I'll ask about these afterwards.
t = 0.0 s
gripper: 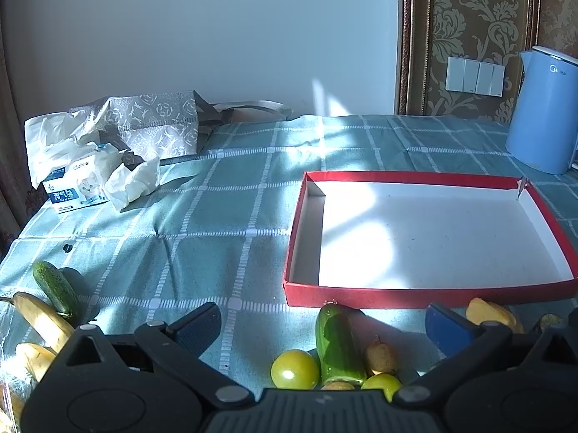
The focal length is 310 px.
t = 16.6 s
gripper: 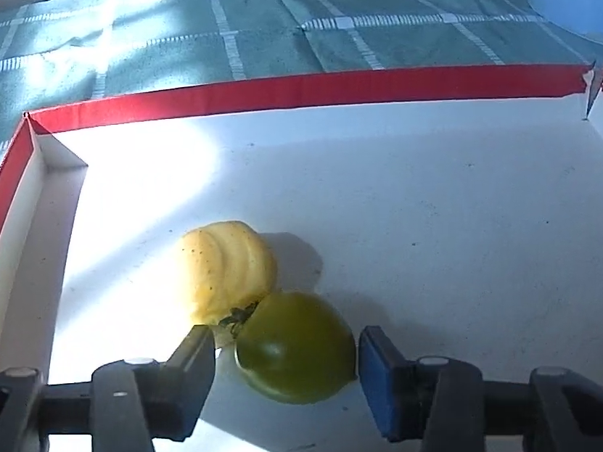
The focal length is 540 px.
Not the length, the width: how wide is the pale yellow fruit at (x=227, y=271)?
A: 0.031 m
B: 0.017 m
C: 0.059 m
A
